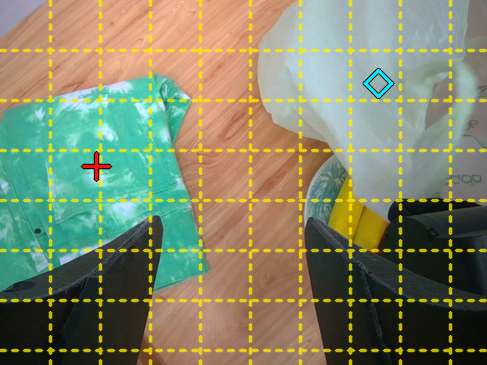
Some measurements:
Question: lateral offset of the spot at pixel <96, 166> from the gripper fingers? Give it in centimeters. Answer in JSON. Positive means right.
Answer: {"right_cm": -18.2}

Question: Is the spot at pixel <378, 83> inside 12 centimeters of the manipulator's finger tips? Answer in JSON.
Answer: {"answer": false}

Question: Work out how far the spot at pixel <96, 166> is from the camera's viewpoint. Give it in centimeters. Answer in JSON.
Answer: {"answer_cm": 43.2}

